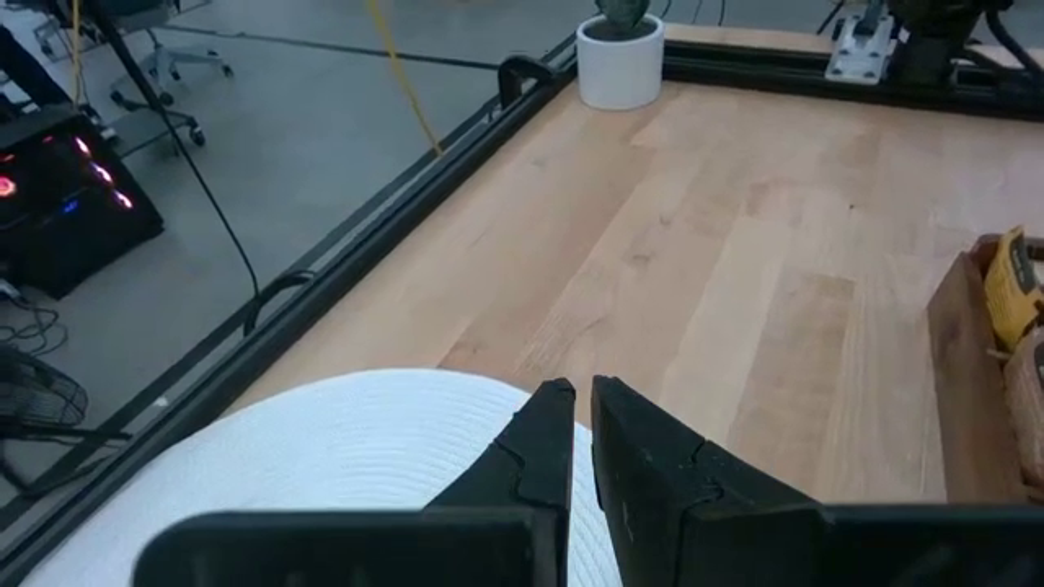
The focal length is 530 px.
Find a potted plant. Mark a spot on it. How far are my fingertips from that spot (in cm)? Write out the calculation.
Where the fingertips would meet: pixel (575, 391), depth ≈ 11.0 cm
Potted plant: pixel (622, 35), depth ≈ 56.7 cm
Forward = object depth − fingertip depth = 56.7 − 11.0 = 45.7 cm
Right of the fingertips ≈ 9.3 cm
Down from the fingertips ≈ -30.4 cm
Total distance = √(forward² + right² + down²) = √(45.7² + 9.3² + (-30.4)²) = 55.7 cm
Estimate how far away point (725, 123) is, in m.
0.546
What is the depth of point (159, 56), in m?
3.249
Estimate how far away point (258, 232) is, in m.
2.066
